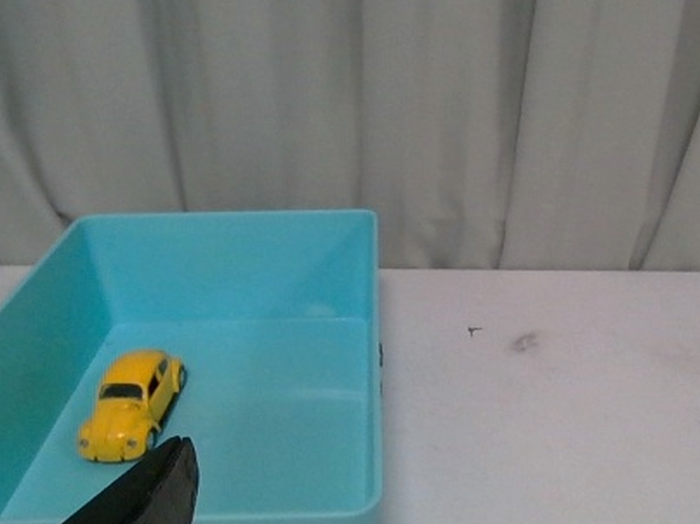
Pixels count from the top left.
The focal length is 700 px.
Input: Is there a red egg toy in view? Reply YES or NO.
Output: NO
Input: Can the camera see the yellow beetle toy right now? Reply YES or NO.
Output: YES
